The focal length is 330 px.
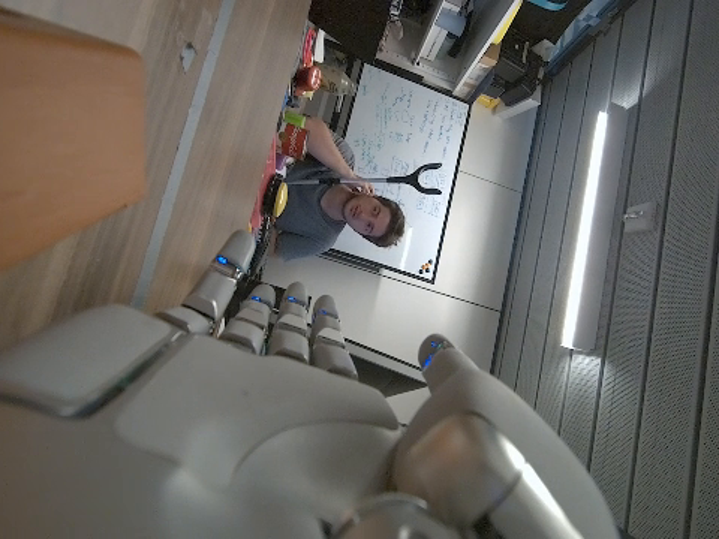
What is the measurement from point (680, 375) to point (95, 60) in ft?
5.95

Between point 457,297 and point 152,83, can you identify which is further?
point 457,297

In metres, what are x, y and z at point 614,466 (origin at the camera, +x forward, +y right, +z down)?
(1.423, 1.098, 0.784)

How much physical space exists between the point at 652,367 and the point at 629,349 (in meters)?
0.12

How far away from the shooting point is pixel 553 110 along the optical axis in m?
2.50

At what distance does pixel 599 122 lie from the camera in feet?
6.00

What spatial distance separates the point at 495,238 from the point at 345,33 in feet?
6.39

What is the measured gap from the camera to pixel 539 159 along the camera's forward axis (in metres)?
2.50

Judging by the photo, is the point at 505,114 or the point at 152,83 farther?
the point at 505,114

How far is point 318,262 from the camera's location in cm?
228.7

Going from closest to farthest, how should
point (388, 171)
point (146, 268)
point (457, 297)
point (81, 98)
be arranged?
point (81, 98) < point (146, 268) < point (388, 171) < point (457, 297)

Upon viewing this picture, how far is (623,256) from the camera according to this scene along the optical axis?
5.379ft

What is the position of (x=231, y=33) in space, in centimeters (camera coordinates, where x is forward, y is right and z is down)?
(27.1, -10.4, -17.6)

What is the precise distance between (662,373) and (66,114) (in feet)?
6.06

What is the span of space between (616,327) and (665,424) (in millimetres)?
427

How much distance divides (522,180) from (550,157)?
24.2cm

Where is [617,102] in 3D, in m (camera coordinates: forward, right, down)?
(1.922, 1.466, -0.875)

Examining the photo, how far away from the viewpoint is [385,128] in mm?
2162

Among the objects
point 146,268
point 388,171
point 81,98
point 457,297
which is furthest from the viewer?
point 457,297

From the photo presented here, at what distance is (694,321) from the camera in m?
1.28

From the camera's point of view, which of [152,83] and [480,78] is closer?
[152,83]

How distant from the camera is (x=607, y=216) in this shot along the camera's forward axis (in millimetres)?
1742

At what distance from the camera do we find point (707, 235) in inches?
51.41
